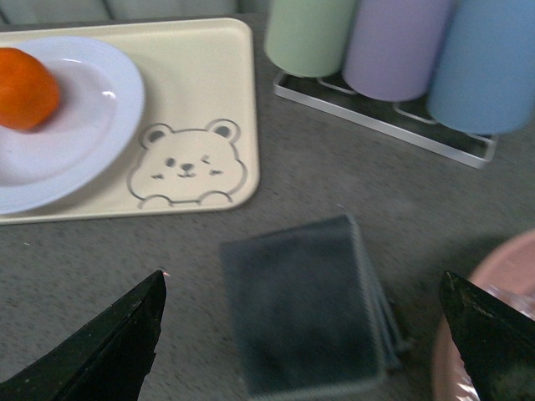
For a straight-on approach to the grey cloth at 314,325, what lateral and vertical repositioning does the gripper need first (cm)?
2.7 right, 13.3 down
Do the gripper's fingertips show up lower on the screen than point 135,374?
no
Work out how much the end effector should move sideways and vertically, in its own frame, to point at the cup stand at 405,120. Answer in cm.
13.2 right, 2.5 down
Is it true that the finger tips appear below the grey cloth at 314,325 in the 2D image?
no
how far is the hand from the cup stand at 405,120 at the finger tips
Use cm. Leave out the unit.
29.3
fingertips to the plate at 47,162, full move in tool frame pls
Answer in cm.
23.4 left, 6.2 down, 23.7 forward
